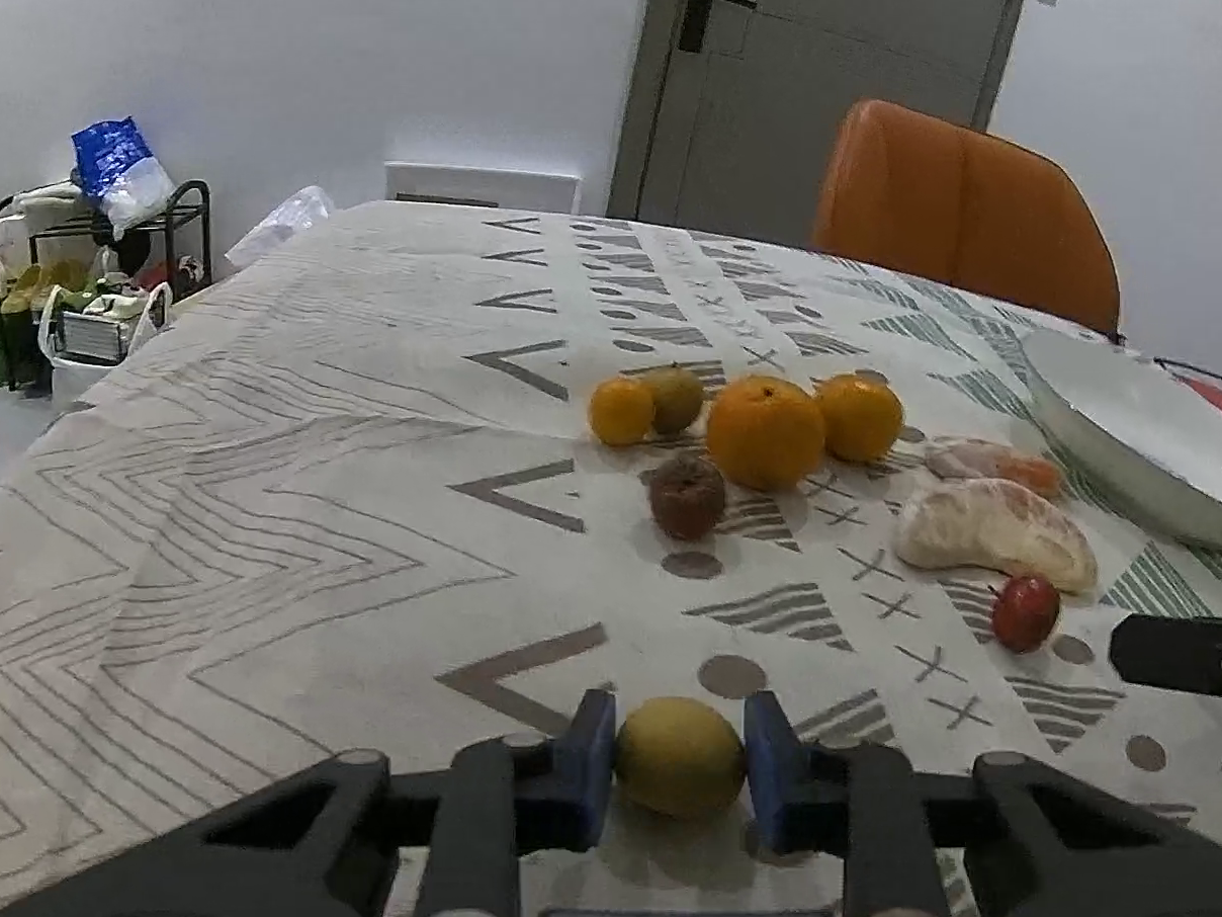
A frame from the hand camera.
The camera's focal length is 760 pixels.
Turn the photo upside down with a half-turn. Is the dark brown fruit located at (688, 487) then to the right or left of the red fruit located at (1025, 605)? right
If this photo were printed on clear film and viewed from the back, would the yellow-green fruit located at (682, 765) be on the left or right of the red fruit located at (1025, 605)? right
Which is safer from a crop that removes the top part of the photo, the yellow-green fruit located at (682, 765) or the red fruit located at (1025, 605)? the yellow-green fruit
Suppose the rack located at (86, 226) and a cup placed at the exact middle of the image trade positions. Which way does the rack located at (86, 226) travel, left or right? right
